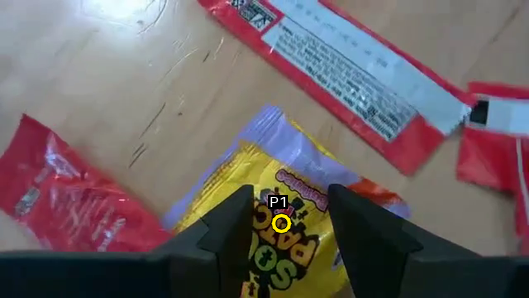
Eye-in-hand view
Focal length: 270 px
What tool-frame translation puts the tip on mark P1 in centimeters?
Left: 0.4 cm / down: 0.9 cm / back: 0.4 cm.

